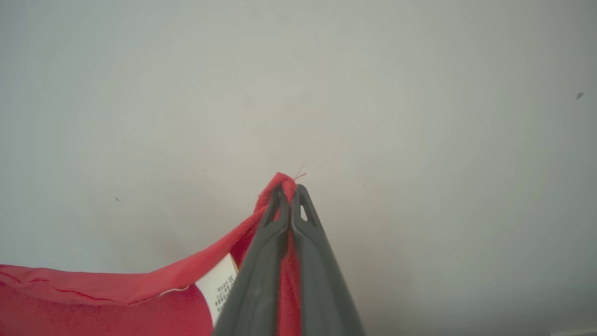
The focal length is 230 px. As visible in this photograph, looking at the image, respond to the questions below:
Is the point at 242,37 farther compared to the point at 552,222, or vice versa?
the point at 242,37

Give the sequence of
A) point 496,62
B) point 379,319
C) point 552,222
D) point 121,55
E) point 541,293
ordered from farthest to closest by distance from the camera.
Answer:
point 379,319 → point 121,55 → point 541,293 → point 552,222 → point 496,62

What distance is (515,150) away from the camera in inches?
8.74

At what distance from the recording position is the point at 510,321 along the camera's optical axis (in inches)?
12.38

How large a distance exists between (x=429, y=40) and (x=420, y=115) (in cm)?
8.1

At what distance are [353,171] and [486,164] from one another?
6.07 inches

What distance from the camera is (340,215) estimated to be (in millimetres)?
356

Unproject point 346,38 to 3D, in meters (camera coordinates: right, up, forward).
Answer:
(0.059, 0.180, 0.275)

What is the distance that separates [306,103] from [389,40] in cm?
12.4

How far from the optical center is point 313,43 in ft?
0.941

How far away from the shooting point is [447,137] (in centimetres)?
26.1

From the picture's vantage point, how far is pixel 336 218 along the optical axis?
0.355 metres

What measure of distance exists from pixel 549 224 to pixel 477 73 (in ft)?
0.619

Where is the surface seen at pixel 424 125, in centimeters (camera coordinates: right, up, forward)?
(15.6, 7.5, 28.1)

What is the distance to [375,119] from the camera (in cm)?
30.3

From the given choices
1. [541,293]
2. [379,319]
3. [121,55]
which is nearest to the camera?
[541,293]

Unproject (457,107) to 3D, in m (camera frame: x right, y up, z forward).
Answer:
(0.176, 0.087, 0.248)

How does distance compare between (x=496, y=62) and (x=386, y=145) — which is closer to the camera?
(x=496, y=62)

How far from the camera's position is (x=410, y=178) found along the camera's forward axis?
296mm

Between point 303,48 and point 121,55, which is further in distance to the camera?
point 121,55

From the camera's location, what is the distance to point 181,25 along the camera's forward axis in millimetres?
324

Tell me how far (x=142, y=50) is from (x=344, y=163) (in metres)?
0.356

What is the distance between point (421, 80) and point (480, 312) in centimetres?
32.2
